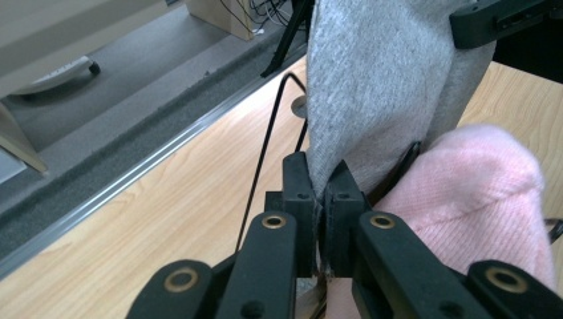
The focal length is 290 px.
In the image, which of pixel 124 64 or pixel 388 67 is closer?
pixel 388 67

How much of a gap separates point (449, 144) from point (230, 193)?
25.5 centimetres

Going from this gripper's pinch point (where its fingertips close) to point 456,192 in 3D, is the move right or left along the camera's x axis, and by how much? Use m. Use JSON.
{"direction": "right", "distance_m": 0.061}

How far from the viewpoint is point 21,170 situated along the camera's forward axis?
1096 mm

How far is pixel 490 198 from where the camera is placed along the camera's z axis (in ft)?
0.341

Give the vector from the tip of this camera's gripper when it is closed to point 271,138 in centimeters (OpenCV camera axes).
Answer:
(-2.3, -3.3, 27.3)

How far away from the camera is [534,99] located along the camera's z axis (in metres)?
0.383

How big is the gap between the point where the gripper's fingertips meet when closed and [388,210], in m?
0.047

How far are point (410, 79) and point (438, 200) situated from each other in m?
0.057

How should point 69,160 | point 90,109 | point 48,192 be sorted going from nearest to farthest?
point 48,192, point 69,160, point 90,109

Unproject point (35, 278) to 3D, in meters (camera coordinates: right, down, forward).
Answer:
(-0.261, 0.127, 0.303)

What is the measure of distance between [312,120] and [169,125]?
127.0 centimetres

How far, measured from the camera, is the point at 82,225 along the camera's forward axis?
0.335 metres

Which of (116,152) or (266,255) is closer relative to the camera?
(266,255)

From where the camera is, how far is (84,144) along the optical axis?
48.64 inches

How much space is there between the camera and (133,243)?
1.035 feet

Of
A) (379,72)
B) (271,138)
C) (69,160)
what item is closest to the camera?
(379,72)

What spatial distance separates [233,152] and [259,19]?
156.7 cm

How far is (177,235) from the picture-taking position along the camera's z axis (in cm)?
31.6

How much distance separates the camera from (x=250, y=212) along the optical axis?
322 mm

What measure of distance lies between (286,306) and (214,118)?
1.239 meters

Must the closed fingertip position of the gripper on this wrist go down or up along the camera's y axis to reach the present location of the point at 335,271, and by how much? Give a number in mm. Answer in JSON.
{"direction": "down", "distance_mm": 27}

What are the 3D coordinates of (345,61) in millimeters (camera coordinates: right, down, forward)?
(19, -29, 85)

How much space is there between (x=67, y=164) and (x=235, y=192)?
1.179 m

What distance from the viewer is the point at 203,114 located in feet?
4.176

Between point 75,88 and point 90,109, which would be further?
point 75,88

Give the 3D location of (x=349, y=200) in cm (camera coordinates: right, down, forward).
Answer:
(1.9, 1.2, 8.0)
